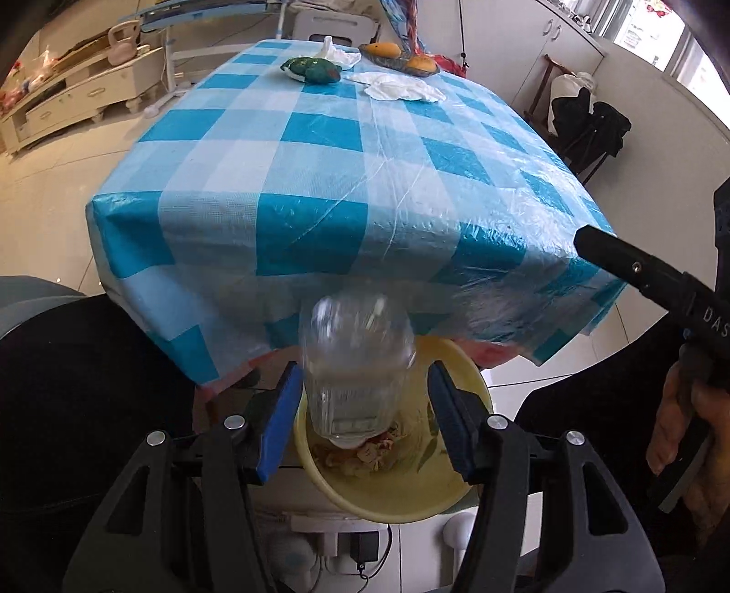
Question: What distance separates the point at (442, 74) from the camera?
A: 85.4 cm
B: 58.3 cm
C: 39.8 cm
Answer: C

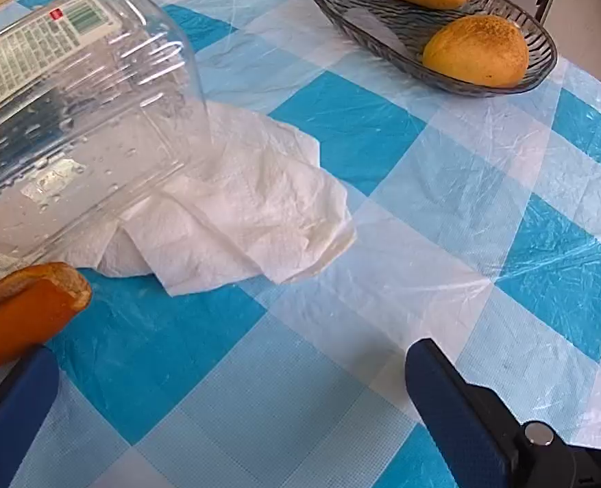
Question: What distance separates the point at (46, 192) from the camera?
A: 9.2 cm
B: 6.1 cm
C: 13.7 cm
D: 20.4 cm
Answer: A

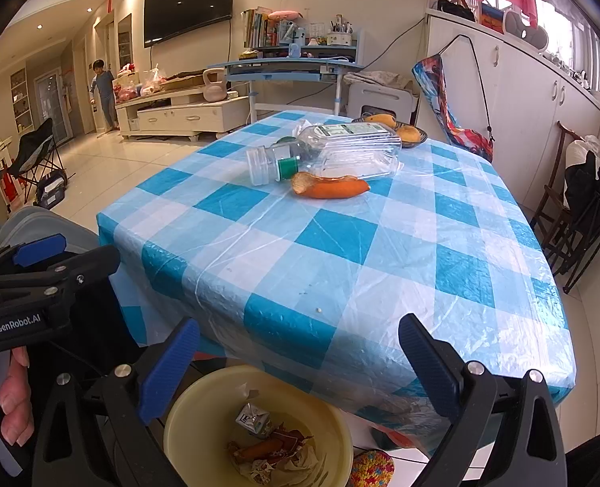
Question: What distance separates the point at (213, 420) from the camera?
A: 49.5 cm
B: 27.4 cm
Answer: B

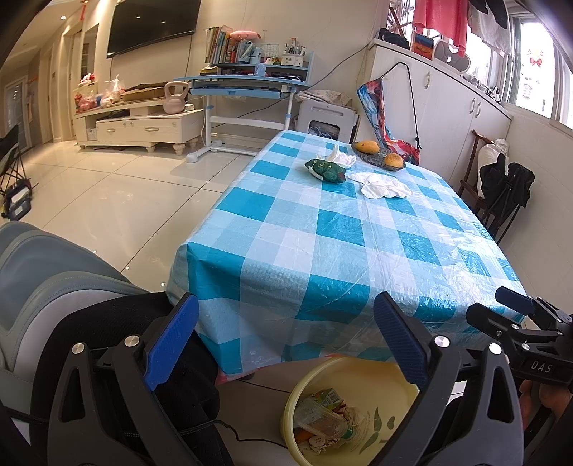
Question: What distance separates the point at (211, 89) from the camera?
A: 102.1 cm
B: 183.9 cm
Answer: A

